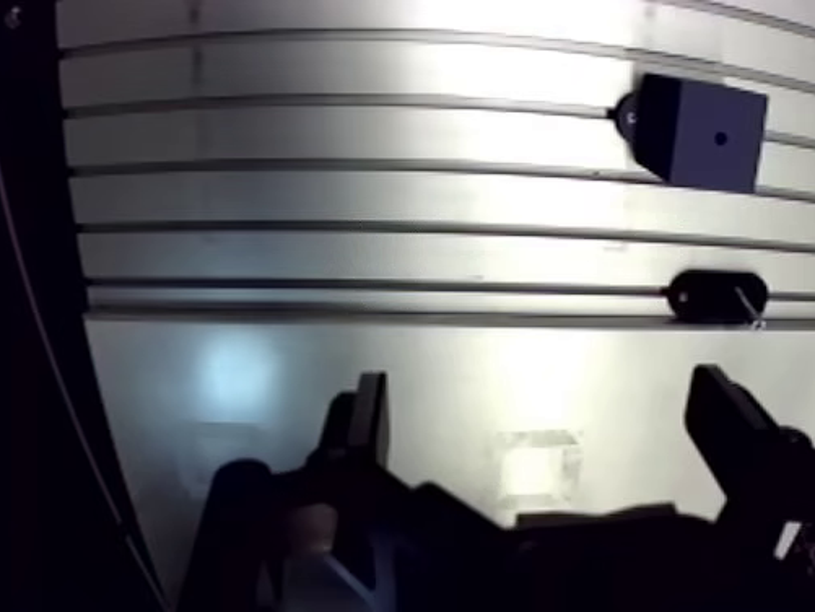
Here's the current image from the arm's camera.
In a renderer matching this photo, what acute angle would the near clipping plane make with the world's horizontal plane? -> 23°
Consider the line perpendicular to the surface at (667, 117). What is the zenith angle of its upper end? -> 83°
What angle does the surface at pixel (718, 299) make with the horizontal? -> 24°
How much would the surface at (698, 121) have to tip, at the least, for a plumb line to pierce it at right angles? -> 2°
